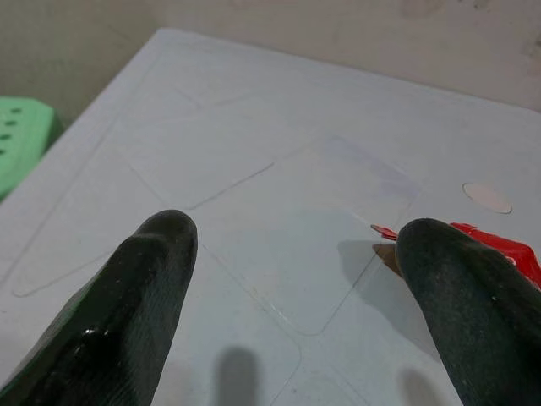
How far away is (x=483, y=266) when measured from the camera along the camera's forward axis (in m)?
0.07

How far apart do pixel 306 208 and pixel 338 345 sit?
108 mm

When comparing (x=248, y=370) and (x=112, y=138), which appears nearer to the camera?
(x=248, y=370)

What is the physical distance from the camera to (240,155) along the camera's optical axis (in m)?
0.30

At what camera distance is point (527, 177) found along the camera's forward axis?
394 millimetres

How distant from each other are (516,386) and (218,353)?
0.12 metres

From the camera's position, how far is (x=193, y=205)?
23.3 centimetres

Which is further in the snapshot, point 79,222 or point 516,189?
point 516,189

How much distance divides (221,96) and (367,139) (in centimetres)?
17.1

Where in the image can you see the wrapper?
(499, 245)

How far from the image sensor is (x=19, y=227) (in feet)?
0.61

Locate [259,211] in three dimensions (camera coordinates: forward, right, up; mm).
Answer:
(241, -10, -6)

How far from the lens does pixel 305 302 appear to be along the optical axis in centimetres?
18.8

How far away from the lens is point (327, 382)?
156mm

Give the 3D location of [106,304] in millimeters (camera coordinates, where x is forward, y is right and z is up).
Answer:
(59, -29, -18)

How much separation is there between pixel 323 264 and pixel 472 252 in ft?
0.46

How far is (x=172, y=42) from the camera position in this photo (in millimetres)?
545
